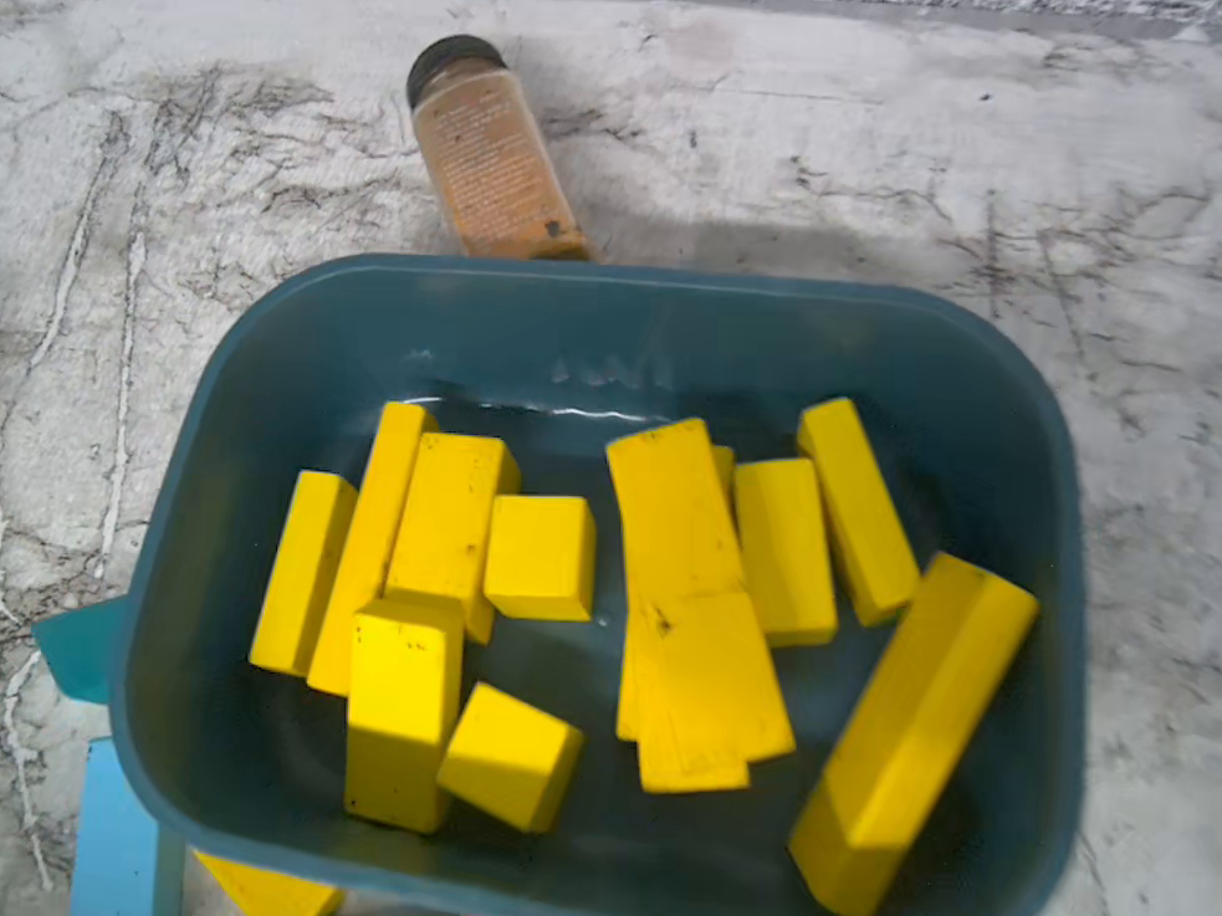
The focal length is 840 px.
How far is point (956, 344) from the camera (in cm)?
22.7
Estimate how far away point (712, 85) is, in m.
0.346
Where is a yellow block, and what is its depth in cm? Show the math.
Pixel: (318, 499)
Edge pixels: (276, 671), (330, 475)
Apparent size = sqrt((330 - 276)^2 + (671 - 475)^2) = 203 px
Real size ≈ 6.0 cm
Depth = focal length * real size / apparent size = 840 * 6.0 / 203 = 24.8 cm
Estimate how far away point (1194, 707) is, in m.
0.247
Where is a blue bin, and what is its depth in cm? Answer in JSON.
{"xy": [551, 359], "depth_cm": 28.0}
